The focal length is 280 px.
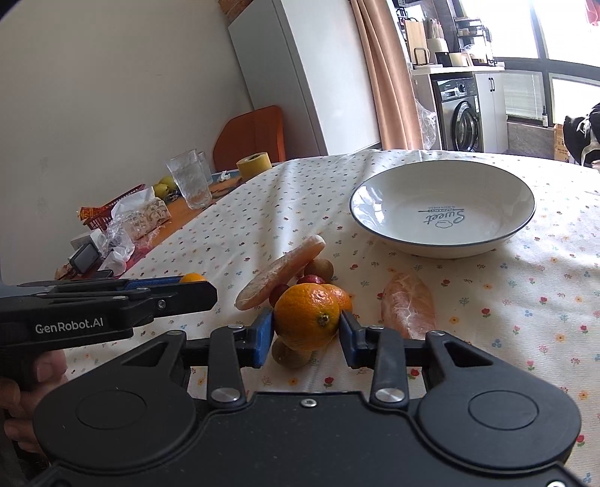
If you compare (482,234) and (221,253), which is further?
(221,253)

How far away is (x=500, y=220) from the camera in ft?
0.790

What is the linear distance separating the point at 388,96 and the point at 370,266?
3.807ft

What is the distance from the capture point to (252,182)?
578 mm

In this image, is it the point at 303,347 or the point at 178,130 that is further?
the point at 178,130

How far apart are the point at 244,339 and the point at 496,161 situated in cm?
49.4

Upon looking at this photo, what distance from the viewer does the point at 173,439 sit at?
39 millimetres

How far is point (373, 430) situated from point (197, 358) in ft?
0.204

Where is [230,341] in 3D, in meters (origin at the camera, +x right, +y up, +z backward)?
(-0.025, -0.030, -0.083)

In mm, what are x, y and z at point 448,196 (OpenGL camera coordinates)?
(175, 64, -315)

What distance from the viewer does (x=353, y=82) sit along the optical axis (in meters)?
1.057

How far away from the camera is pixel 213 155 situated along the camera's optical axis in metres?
1.350

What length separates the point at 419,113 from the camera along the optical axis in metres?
1.246

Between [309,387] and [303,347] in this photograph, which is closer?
[303,347]

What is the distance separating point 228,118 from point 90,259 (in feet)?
3.650

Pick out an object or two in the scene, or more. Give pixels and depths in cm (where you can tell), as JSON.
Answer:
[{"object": "kiwi", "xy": [291, 356]}, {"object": "white bowl", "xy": [360, 213], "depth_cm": 28.3}, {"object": "long pomelo segment", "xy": [281, 277], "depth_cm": 23.1}, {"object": "red basket", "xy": [99, 221], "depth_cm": 62.5}, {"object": "mandarin", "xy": [307, 316], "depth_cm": 12.3}]

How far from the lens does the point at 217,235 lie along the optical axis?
0.415 meters

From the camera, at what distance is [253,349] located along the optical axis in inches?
3.56
